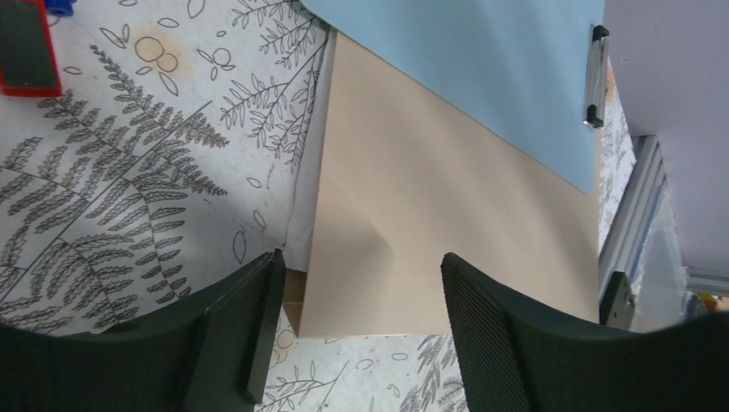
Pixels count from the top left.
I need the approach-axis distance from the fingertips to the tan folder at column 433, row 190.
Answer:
2.1 in.
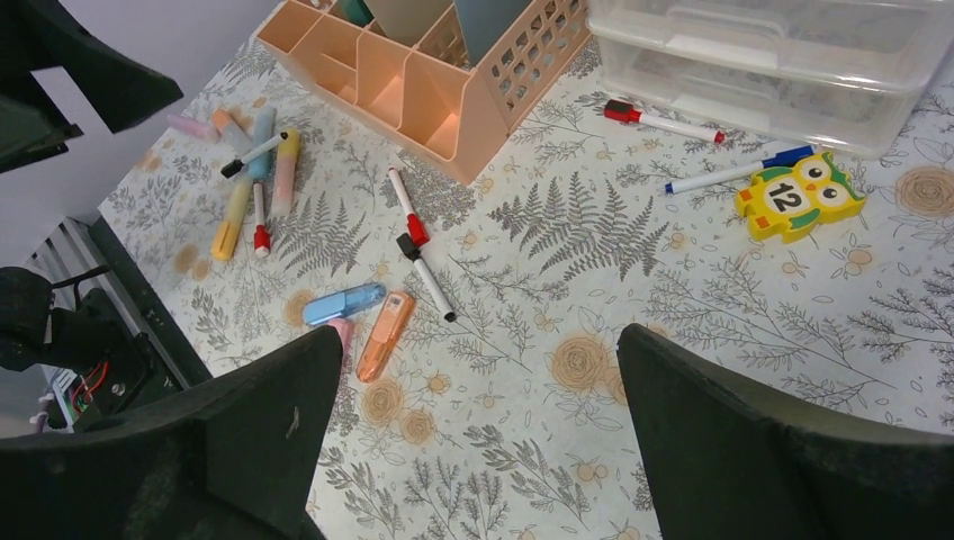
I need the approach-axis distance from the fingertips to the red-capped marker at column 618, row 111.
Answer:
12.1 in.
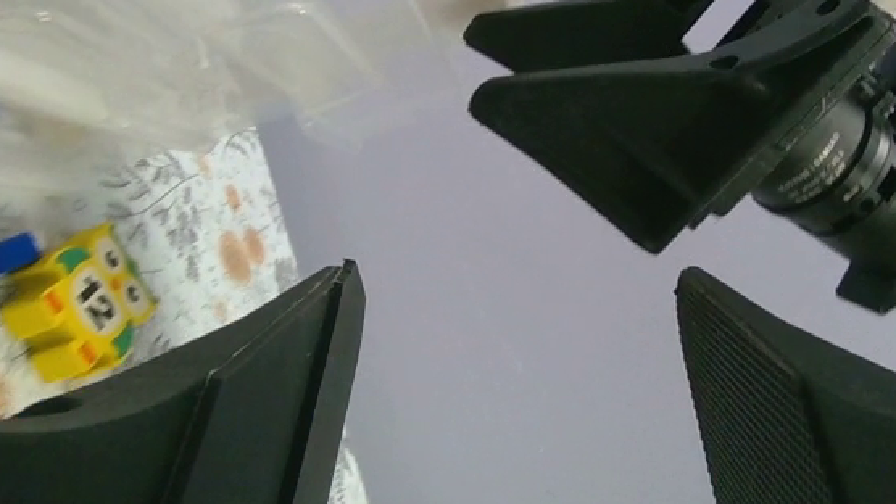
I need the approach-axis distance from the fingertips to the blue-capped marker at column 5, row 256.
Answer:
2.6 in.
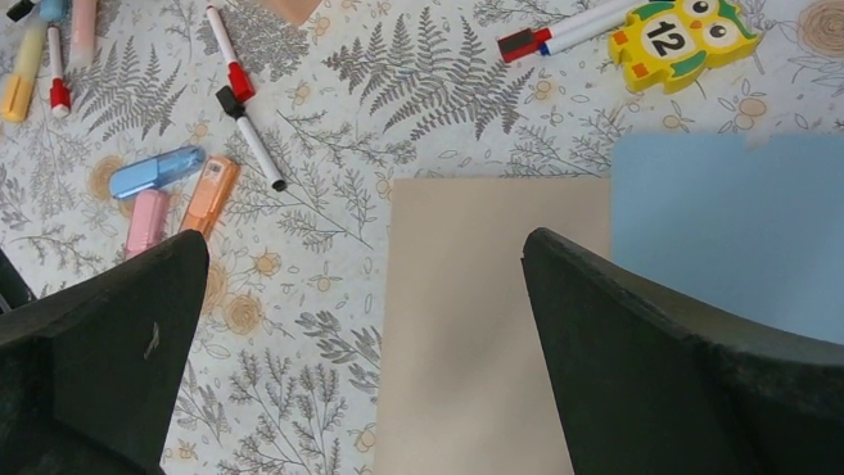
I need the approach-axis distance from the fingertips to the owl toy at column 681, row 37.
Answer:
7.4 in.
